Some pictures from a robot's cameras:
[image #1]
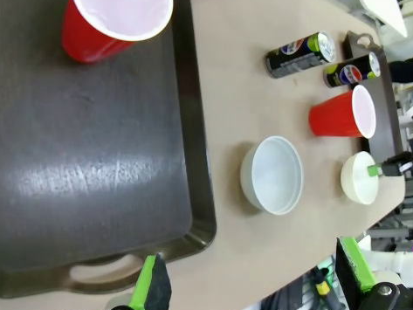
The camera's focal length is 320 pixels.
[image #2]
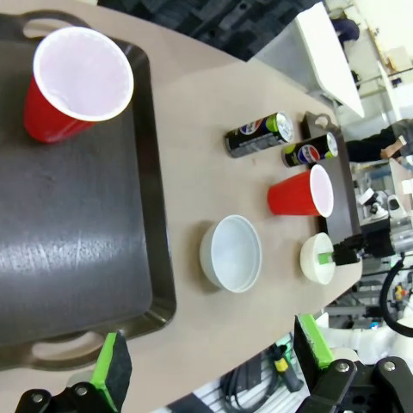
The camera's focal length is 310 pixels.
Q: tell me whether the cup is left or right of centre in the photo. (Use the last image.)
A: Right
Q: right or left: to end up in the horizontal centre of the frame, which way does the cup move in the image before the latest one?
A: Right
